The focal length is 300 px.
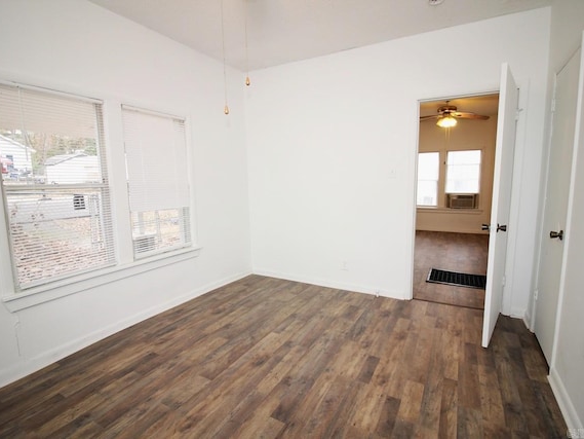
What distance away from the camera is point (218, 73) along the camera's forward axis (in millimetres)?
3741

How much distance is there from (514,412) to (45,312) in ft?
10.9

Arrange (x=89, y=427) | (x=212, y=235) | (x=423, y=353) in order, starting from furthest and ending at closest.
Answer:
(x=212, y=235)
(x=423, y=353)
(x=89, y=427)

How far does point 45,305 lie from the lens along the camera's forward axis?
2294 millimetres

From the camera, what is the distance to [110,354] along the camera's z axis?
96.8 inches

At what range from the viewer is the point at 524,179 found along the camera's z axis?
285cm

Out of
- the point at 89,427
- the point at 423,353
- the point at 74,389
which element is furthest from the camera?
the point at 423,353

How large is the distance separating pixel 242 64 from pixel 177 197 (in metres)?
1.98

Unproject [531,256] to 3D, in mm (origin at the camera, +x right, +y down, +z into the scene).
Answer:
(2305, 357, 2887)

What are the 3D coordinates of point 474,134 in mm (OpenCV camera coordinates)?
(4286, -2001, 7017)

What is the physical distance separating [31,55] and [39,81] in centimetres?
19

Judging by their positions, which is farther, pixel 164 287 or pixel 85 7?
pixel 164 287

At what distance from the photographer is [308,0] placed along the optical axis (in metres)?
2.48

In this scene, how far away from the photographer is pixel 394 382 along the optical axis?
2079 mm

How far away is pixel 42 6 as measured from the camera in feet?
7.15

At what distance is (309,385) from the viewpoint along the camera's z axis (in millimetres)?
2077

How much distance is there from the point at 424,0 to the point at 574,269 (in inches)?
91.2

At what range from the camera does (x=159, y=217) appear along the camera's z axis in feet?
10.4

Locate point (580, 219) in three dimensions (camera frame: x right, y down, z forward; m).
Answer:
(1.65, 0.00, 1.72)

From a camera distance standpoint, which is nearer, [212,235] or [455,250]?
[212,235]

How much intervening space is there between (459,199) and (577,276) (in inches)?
241

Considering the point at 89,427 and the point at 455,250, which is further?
the point at 455,250

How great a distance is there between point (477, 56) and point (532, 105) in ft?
2.26
